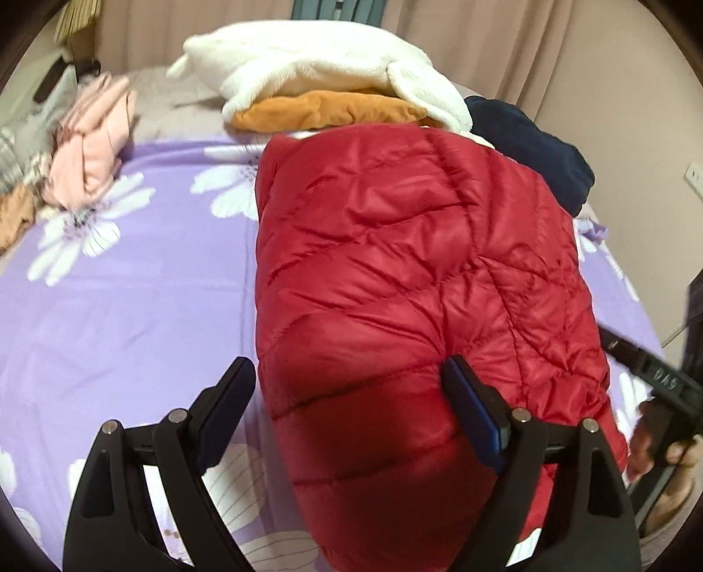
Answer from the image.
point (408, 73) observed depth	36.1 centimetres
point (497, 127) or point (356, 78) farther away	Point (497, 127)
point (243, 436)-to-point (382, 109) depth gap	19.4 centimetres
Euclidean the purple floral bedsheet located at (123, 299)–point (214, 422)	23.4 centimetres
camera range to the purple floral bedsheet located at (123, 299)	20.1 centimetres
